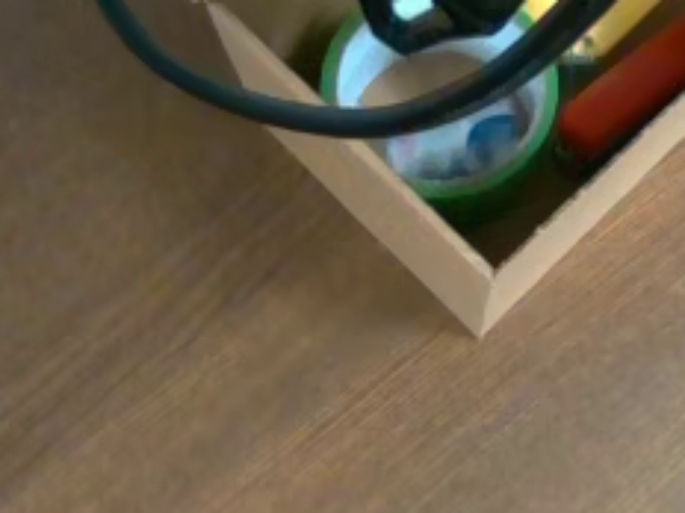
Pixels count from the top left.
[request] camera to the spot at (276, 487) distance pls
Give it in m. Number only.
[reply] 0.383
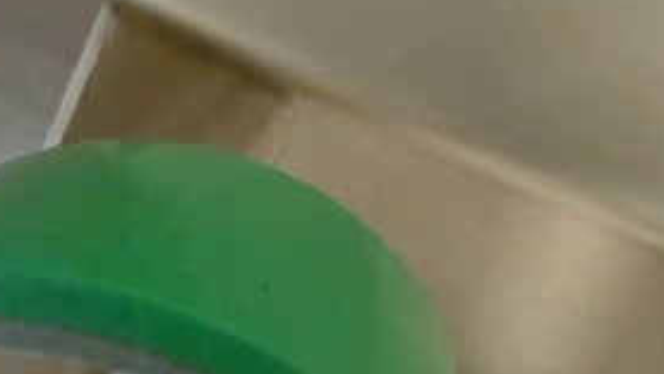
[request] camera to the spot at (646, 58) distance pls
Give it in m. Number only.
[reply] 0.139
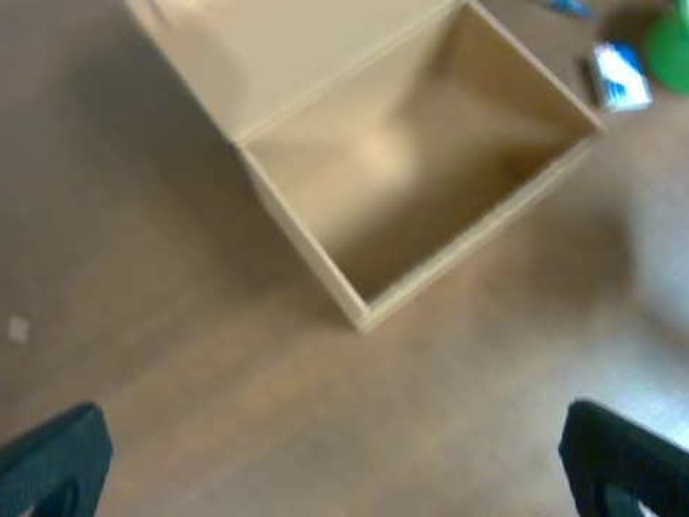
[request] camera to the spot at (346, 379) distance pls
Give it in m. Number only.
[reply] 0.353
